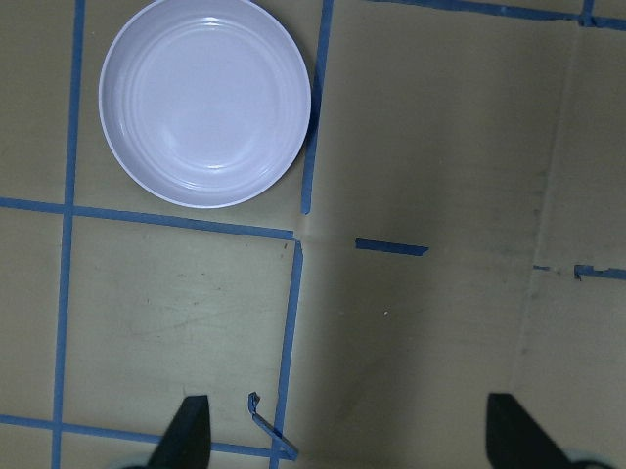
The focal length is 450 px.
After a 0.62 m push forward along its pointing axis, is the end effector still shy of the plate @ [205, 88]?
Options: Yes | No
No
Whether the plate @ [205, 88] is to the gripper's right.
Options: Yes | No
No
